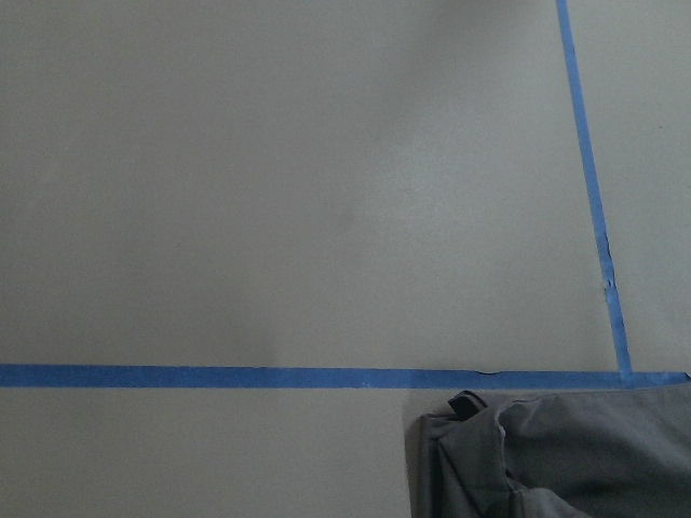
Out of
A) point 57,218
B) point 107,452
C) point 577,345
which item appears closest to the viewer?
point 107,452

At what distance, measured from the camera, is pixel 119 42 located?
27.5 centimetres

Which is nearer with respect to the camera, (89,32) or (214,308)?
(214,308)

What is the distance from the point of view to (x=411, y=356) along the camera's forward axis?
0.271 metres

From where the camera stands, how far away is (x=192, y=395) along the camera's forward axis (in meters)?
0.236

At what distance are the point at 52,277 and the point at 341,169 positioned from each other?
15.8 centimetres

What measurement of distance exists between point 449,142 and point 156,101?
0.175 m

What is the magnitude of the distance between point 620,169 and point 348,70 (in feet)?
0.668

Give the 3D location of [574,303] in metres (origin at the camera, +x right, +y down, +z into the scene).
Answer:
(0.141, 0.026, 0.311)

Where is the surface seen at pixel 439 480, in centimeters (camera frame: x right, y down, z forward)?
(4.7, 11.0, 25.3)

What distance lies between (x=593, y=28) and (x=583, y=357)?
0.850 feet

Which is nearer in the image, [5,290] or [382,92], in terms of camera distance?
[5,290]

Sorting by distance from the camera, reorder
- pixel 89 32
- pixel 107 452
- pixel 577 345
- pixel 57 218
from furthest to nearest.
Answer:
1. pixel 577 345
2. pixel 89 32
3. pixel 57 218
4. pixel 107 452

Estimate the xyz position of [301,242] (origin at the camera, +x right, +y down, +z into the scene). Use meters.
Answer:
(-0.024, -0.011, 0.272)

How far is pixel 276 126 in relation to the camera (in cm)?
28.7

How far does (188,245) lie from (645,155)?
325 mm

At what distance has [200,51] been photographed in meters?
0.288

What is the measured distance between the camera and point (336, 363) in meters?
0.259

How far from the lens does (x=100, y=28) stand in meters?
0.275

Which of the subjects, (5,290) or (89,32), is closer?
(5,290)

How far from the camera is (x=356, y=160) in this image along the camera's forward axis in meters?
0.296

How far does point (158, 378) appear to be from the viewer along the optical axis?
0.767ft

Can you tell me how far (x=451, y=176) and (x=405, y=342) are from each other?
0.110 m
